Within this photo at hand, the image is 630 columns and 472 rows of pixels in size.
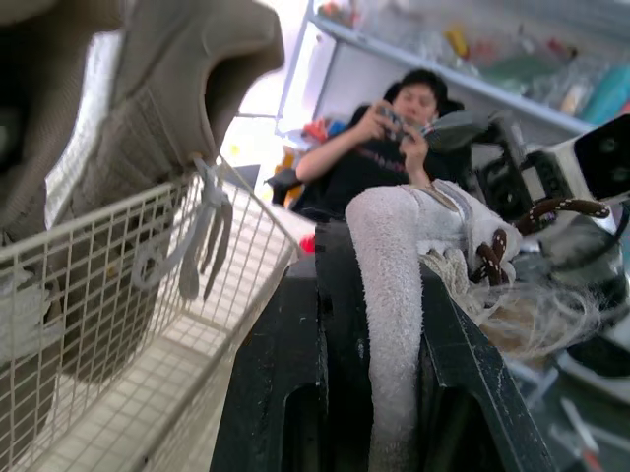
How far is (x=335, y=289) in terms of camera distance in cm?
6.8

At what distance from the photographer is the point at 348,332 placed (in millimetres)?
63

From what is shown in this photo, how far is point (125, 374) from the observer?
313 mm

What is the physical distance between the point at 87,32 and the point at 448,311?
0.435 feet

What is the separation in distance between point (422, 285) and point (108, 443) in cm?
28.6

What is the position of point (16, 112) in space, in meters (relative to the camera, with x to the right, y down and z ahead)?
(-0.095, -0.038, 0.120)

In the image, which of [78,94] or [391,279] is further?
[78,94]

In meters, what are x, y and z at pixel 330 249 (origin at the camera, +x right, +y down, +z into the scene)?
(0.003, 0.003, 0.077)

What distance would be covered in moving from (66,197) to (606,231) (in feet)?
1.054

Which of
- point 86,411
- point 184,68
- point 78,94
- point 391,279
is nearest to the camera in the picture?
point 391,279

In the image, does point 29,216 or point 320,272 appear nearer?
point 320,272

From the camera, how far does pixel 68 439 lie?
0.254 m

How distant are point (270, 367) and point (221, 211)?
7.27 inches

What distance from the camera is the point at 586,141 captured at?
0.220 meters

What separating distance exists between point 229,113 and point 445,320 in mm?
225

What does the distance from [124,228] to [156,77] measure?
0.082 meters

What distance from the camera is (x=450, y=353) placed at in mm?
57

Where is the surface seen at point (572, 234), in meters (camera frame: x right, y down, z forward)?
(0.160, 0.001, 0.238)

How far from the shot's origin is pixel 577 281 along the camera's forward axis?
9.57 inches

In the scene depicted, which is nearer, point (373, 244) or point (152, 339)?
point (373, 244)

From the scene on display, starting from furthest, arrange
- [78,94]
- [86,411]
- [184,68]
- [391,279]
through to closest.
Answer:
[86,411]
[184,68]
[78,94]
[391,279]

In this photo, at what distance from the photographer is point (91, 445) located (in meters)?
0.256

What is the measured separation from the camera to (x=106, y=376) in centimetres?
28.7
